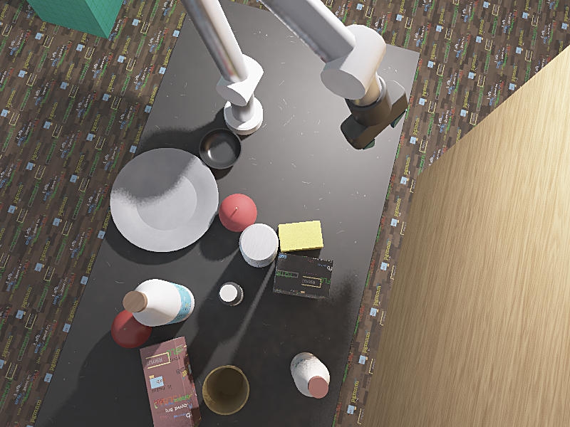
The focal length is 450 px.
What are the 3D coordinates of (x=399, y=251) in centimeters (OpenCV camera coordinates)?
(45.5, 15.2, 179.6)

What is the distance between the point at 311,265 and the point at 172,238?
0.317 meters

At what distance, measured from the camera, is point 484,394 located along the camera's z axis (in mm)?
875

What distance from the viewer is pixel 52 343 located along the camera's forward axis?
1669 millimetres

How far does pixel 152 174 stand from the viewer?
0.972m

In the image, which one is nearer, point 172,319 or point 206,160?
point 172,319

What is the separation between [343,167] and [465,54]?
1335 millimetres

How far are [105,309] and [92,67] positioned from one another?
1348mm

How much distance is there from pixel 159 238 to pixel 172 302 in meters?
0.240

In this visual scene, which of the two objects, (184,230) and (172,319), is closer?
(172,319)

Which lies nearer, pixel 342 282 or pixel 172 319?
pixel 172 319

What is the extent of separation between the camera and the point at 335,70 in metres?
0.569

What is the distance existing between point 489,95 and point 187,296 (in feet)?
5.473

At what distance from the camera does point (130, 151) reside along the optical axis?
183.2 centimetres

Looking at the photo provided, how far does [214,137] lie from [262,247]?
11.57 inches

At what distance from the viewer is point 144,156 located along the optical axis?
0.964 meters

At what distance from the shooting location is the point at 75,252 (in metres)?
1.740

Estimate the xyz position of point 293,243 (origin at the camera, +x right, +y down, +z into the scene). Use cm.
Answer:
(1.8, 6.3, 93.3)

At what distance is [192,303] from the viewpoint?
89.6cm

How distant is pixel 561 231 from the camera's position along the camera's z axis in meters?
0.779

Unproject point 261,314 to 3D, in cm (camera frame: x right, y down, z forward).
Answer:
(-4.8, 20.8, 92.7)
